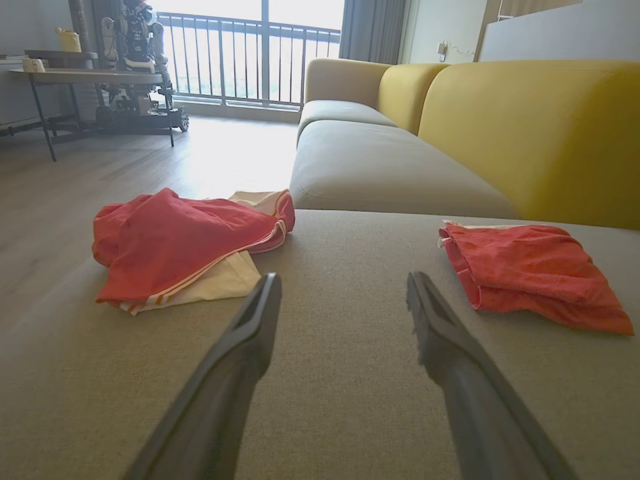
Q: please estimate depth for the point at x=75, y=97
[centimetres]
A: 232.5 centimetres
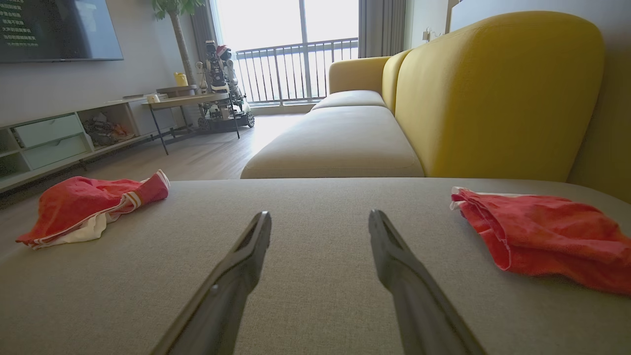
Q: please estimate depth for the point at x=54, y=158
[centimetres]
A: 167.4 centimetres
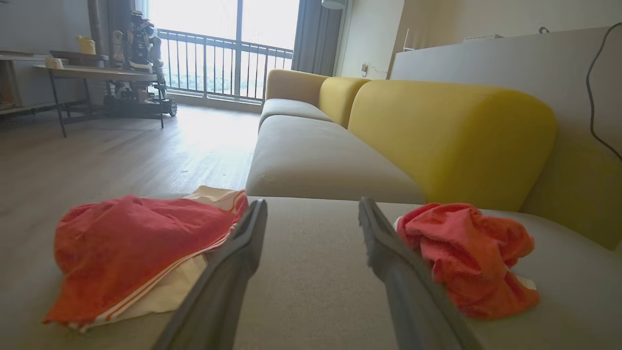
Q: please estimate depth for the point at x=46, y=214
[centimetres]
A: 88.0 centimetres
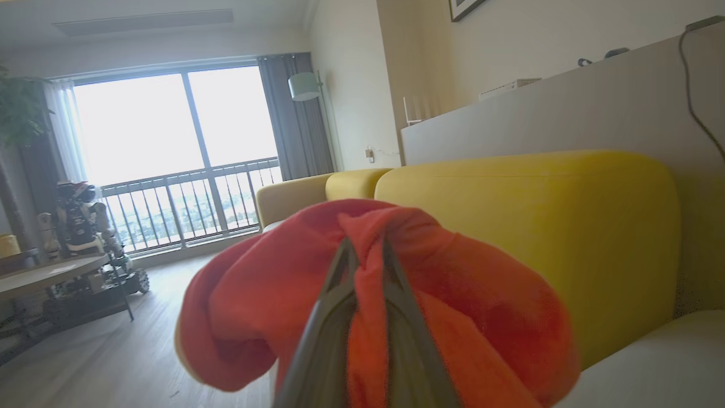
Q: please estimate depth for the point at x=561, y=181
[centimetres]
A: 58.9 centimetres
